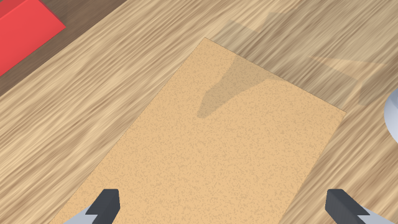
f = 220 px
How far back from the lens is the box at pixel (214, 146)? I need it in cm. ~15.8 cm
Checking: how far is the point at (17, 90) from my camera right now? I need it in cm. ~23.9 cm
Let me know the depth of the point at (273, 222). I need it in cm. ~13.6 cm
Give me the depth of the point at (73, 60). I need it in cm. ~24.1 cm
which one is more distant the point at (277, 143) or the point at (47, 123) the point at (47, 123)
